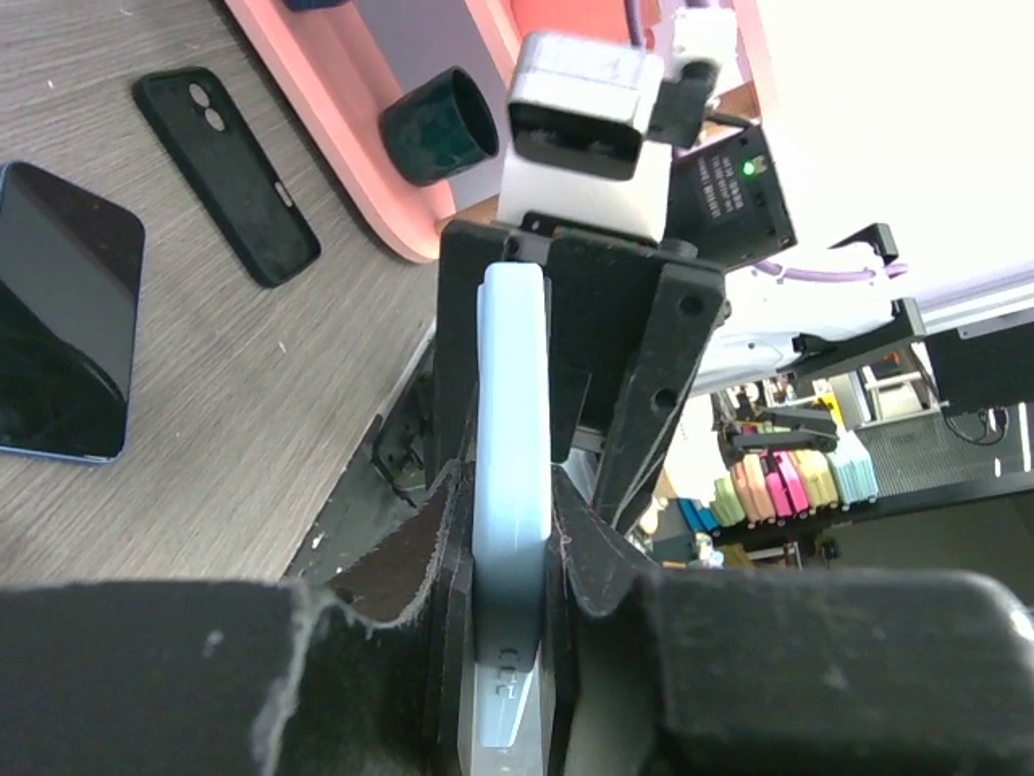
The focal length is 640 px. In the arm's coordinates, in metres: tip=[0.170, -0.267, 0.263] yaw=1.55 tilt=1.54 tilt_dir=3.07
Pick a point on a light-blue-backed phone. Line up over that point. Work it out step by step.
Light-blue-backed phone: pixel (511, 469)
Where the gripper would land: left of the picture
Error right in the picture ≈ -0.036 m (measured parallel to the ground, though from here the point appears right of the landing spot)
Error up in the picture ≈ -0.024 m
Picture right, in the arm's axes = (cos(yaw), sin(yaw)) = (cos(1.55), sin(1.55)) = (0.021, 1.000)
Picture up, in the arm's axes = (-sin(yaw), cos(yaw)) = (-1.000, 0.021)
Move = error right × picture right + error up × picture up = -0.036 × (0.021, 1.000) + (-0.024) × (-1.000, 0.021) = (0.023, -0.037) m
New position = tip + move = (0.170, -0.267) + (0.023, -0.037) = (0.193, -0.304) m
Distance to move = √(0.023² + (-0.037)²) = 0.044 m
Lined up before moving (within 0.02 m)? 0.044 ≥ 0.02, so no
